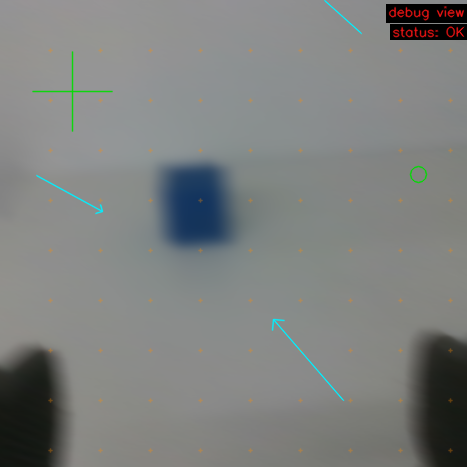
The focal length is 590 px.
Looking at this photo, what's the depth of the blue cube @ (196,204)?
I'd estimate 47.1 centimeters.
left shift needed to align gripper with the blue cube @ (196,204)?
yes
